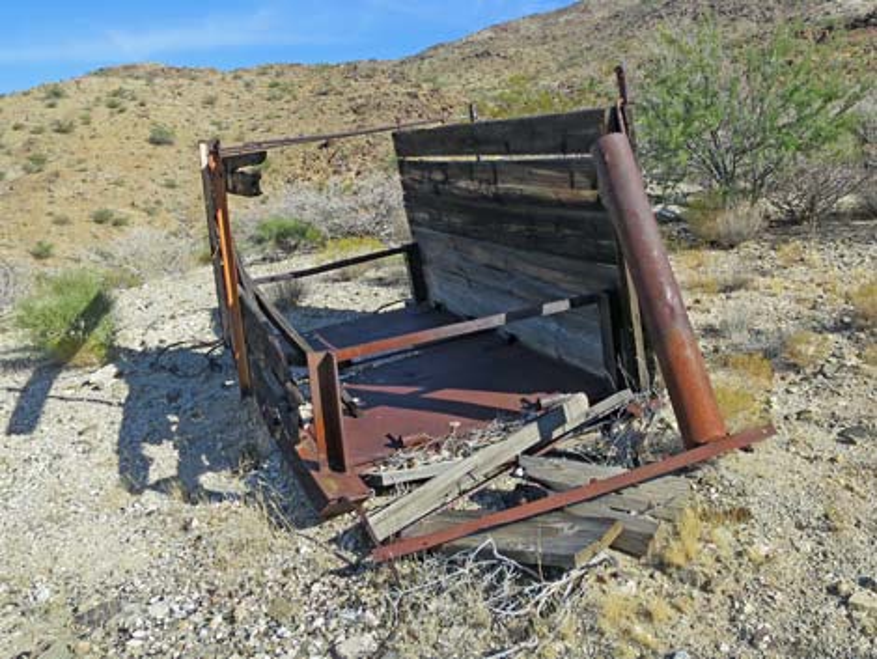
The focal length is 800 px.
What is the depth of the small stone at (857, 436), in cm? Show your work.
Opposite edges: (837, 438), (876, 430)
Real size ~ 21.5 cm
Apparent size = sqrt((876 - 837)**2 + (438 - 430)**2) = 40 px
Depth = focal length * real size / apparent size = 800 * 21.5 / 40 = 430.0 cm
